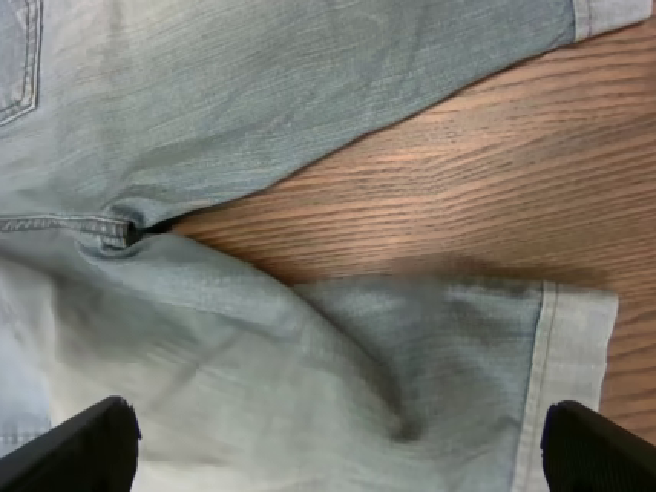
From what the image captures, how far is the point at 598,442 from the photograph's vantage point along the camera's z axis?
0.075 meters

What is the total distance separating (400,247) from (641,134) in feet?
0.418

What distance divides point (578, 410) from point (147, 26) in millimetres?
298

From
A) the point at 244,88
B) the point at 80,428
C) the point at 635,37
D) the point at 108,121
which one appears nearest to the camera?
the point at 80,428

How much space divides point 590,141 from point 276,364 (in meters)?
0.198

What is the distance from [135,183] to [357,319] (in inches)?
6.14

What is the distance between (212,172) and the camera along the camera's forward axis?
288 mm

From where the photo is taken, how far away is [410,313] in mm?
262

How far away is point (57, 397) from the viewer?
308mm

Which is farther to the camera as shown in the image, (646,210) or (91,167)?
(91,167)

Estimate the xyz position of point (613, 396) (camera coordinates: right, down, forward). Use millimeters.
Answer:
(143, 75, 244)

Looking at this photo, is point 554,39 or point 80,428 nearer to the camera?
point 80,428

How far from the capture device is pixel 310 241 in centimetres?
27.7

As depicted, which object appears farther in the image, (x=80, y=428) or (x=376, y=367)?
(x=376, y=367)

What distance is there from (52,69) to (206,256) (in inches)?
6.11

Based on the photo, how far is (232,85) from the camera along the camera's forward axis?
0.281 metres

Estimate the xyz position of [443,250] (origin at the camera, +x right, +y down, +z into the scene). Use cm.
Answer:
(6.1, 0.2, 26.0)

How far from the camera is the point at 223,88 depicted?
0.282 metres

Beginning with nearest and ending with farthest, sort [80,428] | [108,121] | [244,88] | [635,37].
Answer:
[80,428] < [635,37] < [244,88] < [108,121]

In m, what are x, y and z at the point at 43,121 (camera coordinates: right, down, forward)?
(-0.178, -0.078, 0.314)

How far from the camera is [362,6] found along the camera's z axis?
25.9cm

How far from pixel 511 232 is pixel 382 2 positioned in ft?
0.447

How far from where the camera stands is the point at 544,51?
24.0cm
